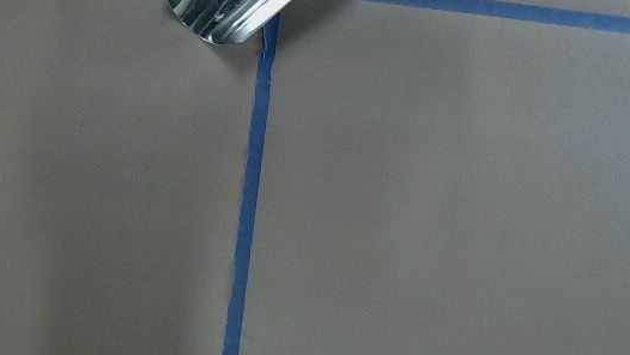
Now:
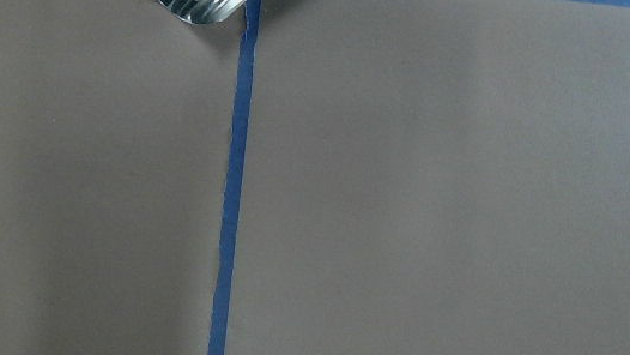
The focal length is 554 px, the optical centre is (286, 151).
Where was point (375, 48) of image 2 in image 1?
[388, 69]
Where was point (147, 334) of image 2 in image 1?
[163, 342]
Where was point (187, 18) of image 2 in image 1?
[208, 38]
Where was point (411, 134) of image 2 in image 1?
[421, 153]
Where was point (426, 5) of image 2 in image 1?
[438, 29]
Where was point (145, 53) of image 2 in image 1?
[166, 70]
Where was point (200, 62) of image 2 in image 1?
[219, 81]
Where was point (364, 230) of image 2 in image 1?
[375, 245]
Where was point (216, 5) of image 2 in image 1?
[236, 26]
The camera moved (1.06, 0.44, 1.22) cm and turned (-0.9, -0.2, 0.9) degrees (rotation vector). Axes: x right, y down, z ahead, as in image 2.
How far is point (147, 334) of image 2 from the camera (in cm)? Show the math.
In image 1: (163, 342)
Lens distortion: small
Without the rotation = (163, 342) rotated by (0.9, 0.2, -0.9) degrees = (169, 334)
Disparity in x = 169 - 147 = 22 px
Pixels from centre = 169 - 286 = -117 px
Depth = (focal length × move right - pixels from centre × move ahead) / disparity = (554 × 1.06 - (-117) × 1.22) / 22 = (587.24 - (-142.74)) / 22 = 729.98 / 22 = 33.2 cm
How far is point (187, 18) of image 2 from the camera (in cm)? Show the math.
In image 1: (208, 38)
Lens distortion: small
Without the rotation = (208, 38) rotated by (0.9, 0.2, -0.9) degrees = (208, 30)
Disparity in x = 208 - 187 = 21 px
Pixels from centre = 208 - 286 = -78 px
Depth = (focal length × move right - pixels from centre × move ahead) / disparity = (554 × 1.06 - (-78) × 1.22) / 21 = (587.24 - (-95.16)) / 21 = 682.4 / 21 = 32.5 cm
